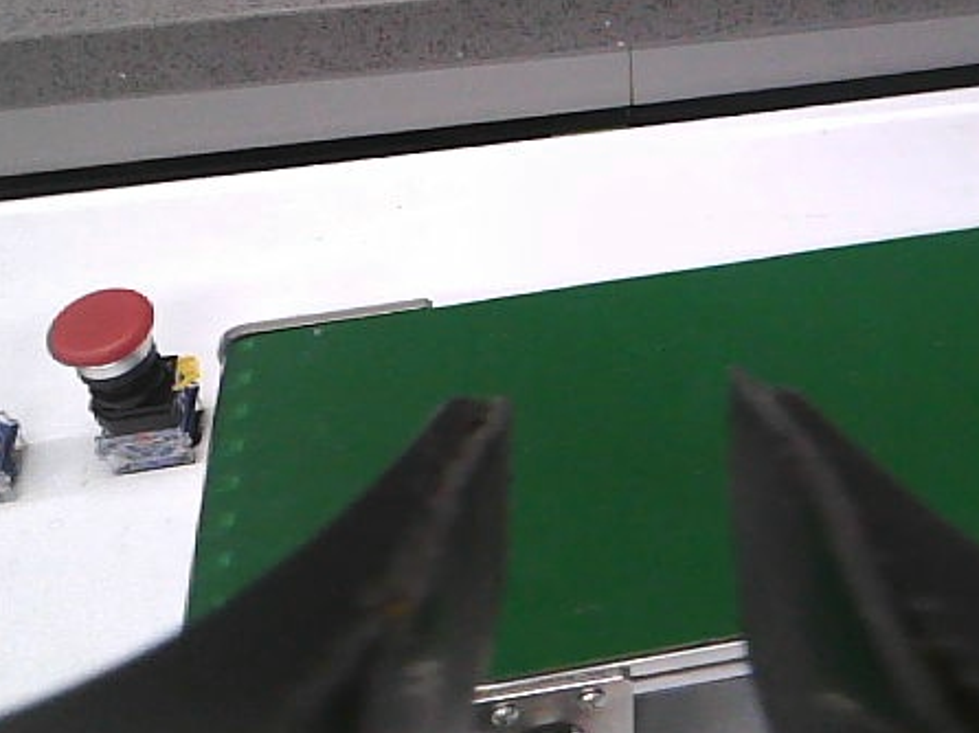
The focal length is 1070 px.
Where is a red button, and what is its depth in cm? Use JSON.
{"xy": [108, 323], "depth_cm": 40.9}
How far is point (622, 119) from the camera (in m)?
0.612
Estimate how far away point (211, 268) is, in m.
0.534
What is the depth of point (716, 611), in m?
0.318
